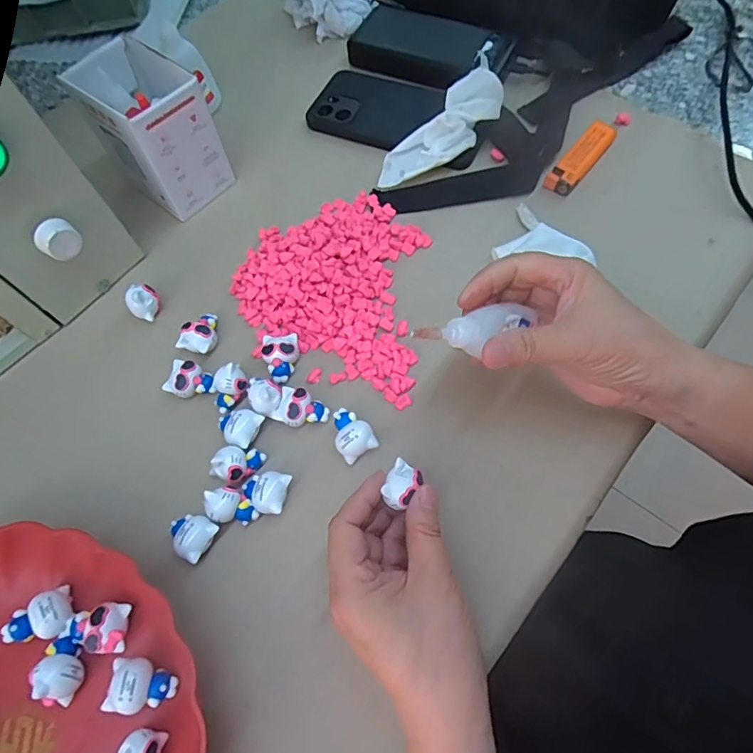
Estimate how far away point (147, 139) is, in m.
0.383
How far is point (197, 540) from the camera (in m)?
0.303
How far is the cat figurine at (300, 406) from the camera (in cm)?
34.3
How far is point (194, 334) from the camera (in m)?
0.366
